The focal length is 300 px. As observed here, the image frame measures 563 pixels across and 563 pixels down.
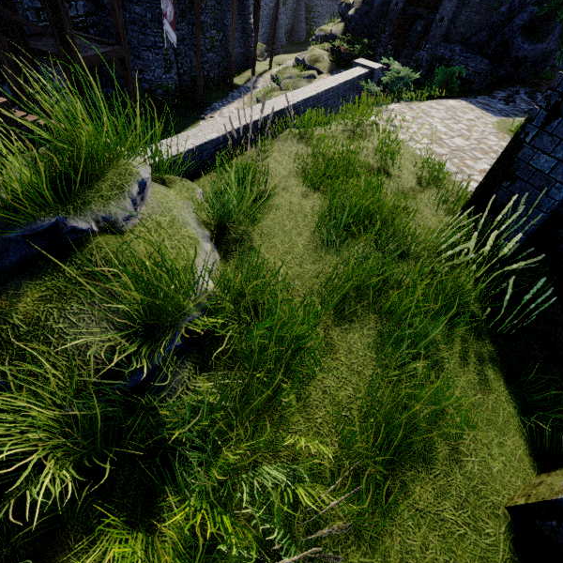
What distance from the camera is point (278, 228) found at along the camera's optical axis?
13.6ft

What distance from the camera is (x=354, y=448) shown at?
226 centimetres

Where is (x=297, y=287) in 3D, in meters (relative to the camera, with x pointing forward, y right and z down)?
(3.45, 0.19, 0.07)

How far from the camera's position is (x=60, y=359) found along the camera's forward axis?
209 cm

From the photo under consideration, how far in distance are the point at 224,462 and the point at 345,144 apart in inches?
237

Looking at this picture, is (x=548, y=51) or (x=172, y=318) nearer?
(x=172, y=318)

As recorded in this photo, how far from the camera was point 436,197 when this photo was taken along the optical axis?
5331mm

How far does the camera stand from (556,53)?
19616 mm

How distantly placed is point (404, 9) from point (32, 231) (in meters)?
24.1

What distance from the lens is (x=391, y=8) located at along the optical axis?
61.3ft

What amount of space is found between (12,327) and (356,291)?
3.17 m

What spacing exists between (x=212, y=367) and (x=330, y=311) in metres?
1.39

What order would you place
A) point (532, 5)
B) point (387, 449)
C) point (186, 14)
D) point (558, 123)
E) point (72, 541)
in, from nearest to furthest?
point (72, 541), point (387, 449), point (558, 123), point (532, 5), point (186, 14)

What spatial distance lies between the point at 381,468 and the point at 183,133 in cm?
603

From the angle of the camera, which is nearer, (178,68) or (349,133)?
(349,133)

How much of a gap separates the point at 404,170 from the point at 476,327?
3.83 meters

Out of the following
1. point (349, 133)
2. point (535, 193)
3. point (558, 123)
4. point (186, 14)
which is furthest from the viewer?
point (186, 14)

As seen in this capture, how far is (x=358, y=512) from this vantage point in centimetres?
209

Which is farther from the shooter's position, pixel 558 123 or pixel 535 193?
pixel 535 193

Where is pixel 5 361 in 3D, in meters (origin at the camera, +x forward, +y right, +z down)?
(2.09, -1.94, 0.57)

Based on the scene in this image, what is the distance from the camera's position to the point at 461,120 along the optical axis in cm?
919

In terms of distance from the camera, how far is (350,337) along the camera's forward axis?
3098 millimetres

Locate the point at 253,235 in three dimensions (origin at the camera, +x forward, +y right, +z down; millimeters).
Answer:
(3890, -358, -583)
